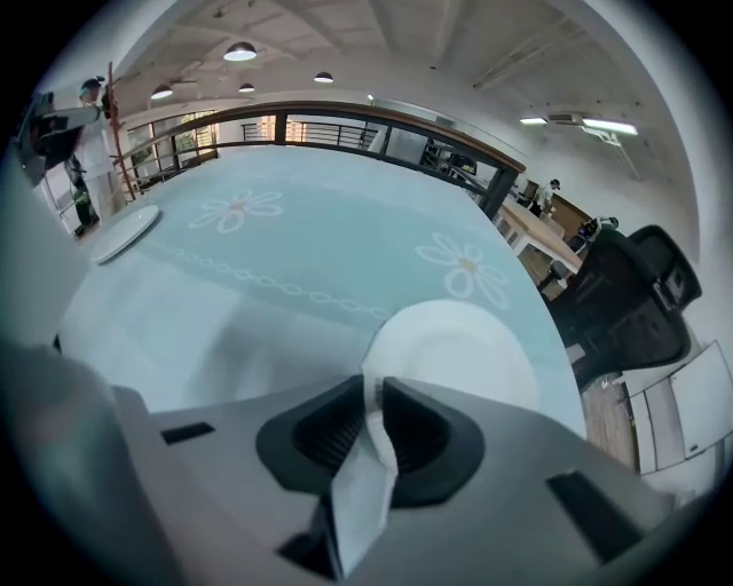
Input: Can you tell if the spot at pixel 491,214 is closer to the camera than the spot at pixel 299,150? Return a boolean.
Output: false
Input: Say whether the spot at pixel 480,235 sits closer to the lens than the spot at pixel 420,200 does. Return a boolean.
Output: true
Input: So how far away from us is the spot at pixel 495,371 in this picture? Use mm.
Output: 129 mm
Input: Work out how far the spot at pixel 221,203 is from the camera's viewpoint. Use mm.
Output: 224 mm
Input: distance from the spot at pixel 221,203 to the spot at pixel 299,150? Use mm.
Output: 592 mm
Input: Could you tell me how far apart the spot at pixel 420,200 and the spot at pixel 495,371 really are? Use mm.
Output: 386 mm
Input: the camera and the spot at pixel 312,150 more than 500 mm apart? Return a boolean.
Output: true
